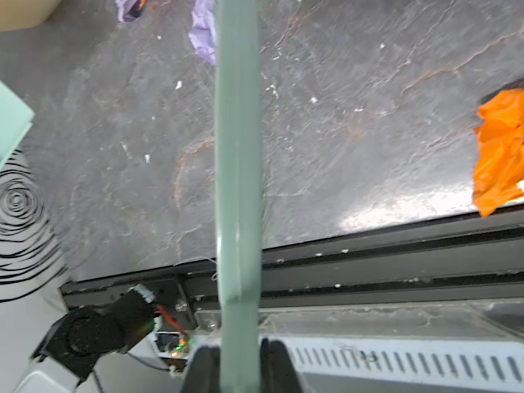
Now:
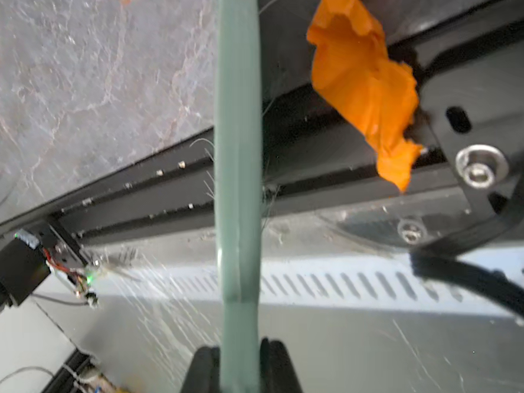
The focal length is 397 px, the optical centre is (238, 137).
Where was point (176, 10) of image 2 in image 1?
[393, 149]
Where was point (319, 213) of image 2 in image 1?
[470, 303]
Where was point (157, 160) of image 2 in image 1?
[325, 244]
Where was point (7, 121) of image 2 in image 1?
[184, 191]
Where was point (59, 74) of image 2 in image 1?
[265, 168]
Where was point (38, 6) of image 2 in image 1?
[273, 123]
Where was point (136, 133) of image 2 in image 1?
[316, 220]
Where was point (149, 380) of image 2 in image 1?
out of view
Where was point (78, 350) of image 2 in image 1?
out of view
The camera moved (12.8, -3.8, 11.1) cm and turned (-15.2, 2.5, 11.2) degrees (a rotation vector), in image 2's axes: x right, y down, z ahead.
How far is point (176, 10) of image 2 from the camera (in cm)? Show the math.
Match in image 1: (393, 149)
Lens distortion: small, but non-square pixels can throw off triangulation
Estimated depth ~ 18.7 cm
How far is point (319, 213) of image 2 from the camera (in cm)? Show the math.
Match in image 1: (470, 303)
Lens distortion: small, but non-square pixels can throw off triangulation
Estimated depth ~ 20.4 cm
